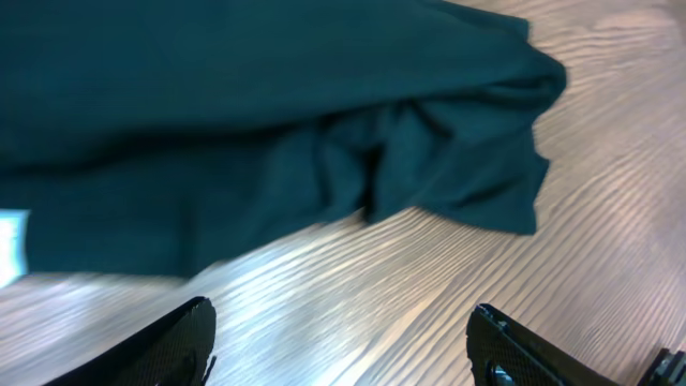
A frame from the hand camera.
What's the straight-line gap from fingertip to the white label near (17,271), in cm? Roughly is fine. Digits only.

17

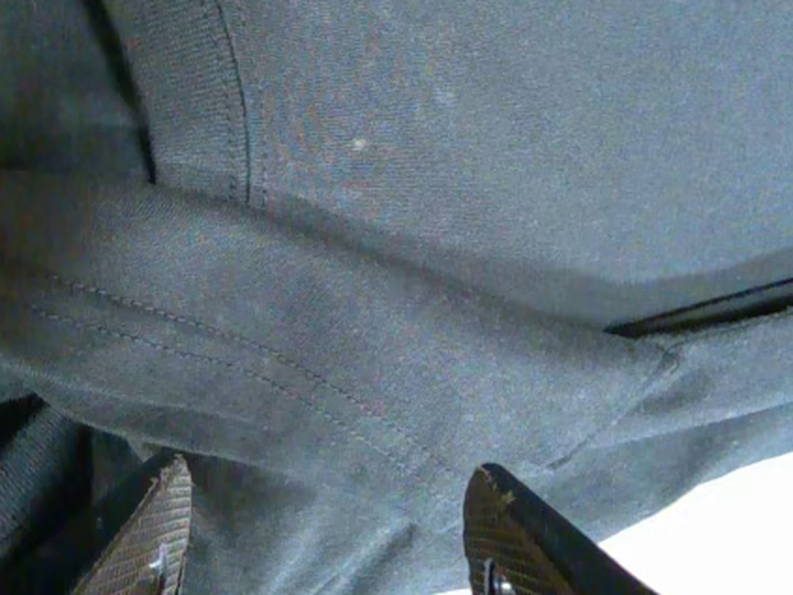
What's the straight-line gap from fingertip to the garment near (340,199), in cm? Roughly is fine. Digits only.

7

